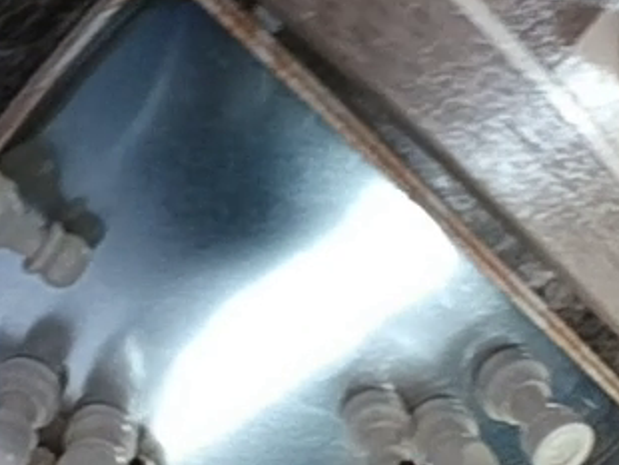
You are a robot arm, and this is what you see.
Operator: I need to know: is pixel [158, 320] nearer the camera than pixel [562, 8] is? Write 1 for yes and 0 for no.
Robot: 0
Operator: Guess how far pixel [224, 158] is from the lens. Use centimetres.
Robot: 13.1 centimeters
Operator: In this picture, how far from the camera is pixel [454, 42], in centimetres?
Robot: 10.3 centimeters
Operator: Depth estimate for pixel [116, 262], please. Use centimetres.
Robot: 13.7 centimeters
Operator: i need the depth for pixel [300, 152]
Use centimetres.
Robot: 13.2 centimeters
